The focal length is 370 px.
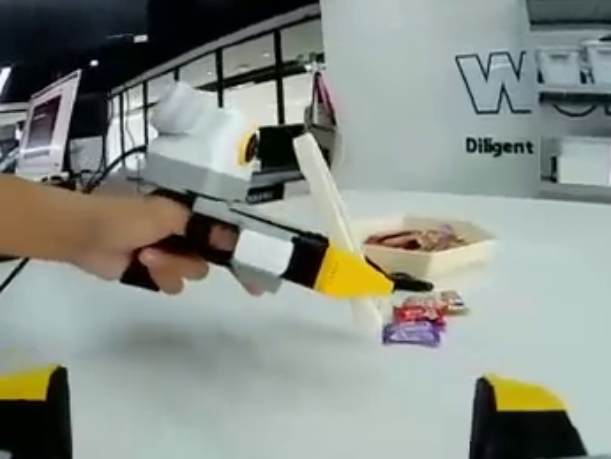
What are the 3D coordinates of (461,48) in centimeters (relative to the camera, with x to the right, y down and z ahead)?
(117.0, -128.2, 230.5)

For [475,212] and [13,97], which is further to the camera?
[13,97]

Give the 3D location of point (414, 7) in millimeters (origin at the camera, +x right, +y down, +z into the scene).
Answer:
(877, -1665, 2395)

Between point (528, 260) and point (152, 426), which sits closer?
point (152, 426)

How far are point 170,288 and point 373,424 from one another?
0.172m

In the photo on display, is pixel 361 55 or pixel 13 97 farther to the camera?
pixel 13 97

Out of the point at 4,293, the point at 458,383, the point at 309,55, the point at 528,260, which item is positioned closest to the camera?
the point at 458,383

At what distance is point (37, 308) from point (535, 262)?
1.908 feet

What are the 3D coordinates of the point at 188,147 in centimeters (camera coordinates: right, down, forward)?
(-7.4, -5.2, 22.3)

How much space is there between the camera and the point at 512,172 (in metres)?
2.321

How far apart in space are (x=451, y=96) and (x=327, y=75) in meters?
1.035

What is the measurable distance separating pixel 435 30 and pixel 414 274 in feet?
8.681

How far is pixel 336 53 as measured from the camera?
280.8 cm

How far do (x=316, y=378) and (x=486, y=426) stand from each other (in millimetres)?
152

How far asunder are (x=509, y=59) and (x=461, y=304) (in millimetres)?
2580

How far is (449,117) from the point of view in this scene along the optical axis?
249.1 centimetres

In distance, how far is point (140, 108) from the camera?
4797 millimetres

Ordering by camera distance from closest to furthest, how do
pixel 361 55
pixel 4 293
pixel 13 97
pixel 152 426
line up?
pixel 152 426
pixel 4 293
pixel 361 55
pixel 13 97

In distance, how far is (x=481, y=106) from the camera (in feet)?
7.691

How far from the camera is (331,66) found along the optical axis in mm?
2857

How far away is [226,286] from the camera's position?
1.285 ft

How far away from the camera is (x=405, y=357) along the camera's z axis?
9.46 inches

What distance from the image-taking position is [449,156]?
100.79 inches
